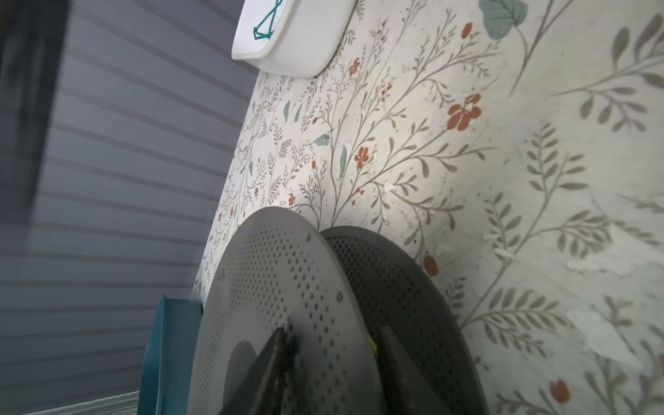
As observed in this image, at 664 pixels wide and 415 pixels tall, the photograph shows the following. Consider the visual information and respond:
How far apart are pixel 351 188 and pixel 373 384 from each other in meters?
0.136

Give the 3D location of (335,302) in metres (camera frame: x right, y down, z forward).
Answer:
(0.001, 0.031, 0.081)

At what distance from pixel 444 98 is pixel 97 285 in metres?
0.692

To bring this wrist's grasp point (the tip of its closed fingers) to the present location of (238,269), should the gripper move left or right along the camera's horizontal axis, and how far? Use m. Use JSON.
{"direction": "left", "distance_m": 0.063}

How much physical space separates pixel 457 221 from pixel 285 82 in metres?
0.320

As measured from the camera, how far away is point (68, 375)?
0.516 metres

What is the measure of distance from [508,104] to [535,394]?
114mm

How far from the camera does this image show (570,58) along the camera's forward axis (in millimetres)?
97

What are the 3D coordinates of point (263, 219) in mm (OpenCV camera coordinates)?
(-43, 7, 144)

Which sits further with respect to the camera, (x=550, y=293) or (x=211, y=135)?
(x=211, y=135)

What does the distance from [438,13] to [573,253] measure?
15.3cm

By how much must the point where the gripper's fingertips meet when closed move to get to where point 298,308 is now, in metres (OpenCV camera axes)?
(-0.013, -0.012, 0.003)

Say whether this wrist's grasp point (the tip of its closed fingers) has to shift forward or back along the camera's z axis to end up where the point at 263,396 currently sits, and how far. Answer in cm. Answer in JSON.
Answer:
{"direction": "back", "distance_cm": 2.8}

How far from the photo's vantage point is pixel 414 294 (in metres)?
0.119

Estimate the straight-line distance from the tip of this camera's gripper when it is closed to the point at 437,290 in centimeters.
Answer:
6.0

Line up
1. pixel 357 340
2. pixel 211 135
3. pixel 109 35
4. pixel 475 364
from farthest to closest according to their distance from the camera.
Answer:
pixel 211 135
pixel 109 35
pixel 475 364
pixel 357 340

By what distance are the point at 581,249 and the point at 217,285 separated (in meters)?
0.214

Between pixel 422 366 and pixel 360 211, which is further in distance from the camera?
pixel 360 211

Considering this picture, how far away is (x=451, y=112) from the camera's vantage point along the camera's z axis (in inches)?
5.26

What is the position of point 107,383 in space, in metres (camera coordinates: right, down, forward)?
(-0.548, 0.401, 0.567)

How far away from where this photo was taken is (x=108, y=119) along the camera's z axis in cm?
41.2

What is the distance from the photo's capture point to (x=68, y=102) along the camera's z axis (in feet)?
1.252

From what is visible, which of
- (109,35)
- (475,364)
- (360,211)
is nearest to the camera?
(475,364)

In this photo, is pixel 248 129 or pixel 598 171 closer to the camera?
pixel 598 171

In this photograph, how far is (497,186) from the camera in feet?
0.356

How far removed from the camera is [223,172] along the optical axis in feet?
1.779

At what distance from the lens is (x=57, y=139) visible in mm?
388
